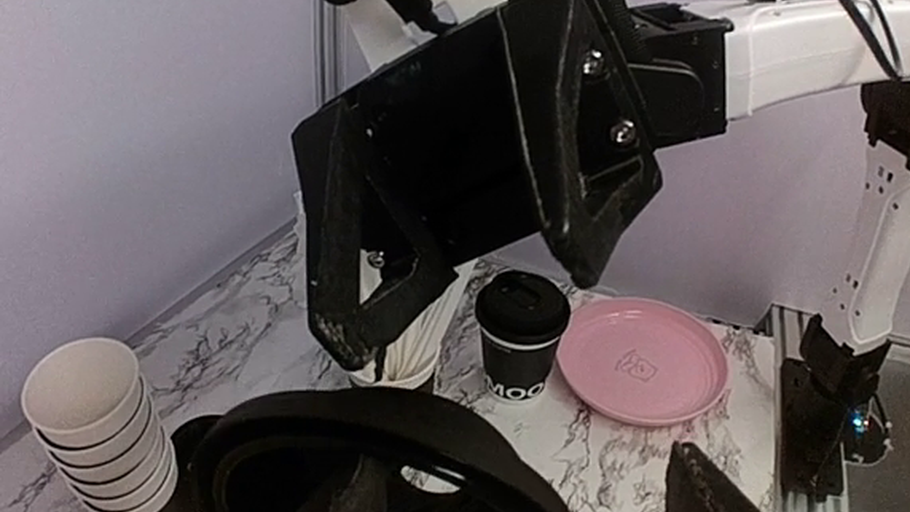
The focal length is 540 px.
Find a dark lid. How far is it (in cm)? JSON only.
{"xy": [521, 310], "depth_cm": 47.8}
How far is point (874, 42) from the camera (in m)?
0.256
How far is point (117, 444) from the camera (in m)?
0.240
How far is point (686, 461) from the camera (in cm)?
8.3
